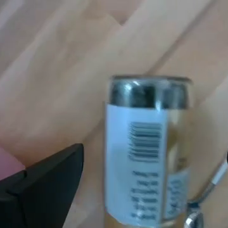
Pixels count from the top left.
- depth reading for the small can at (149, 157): 4.4 in
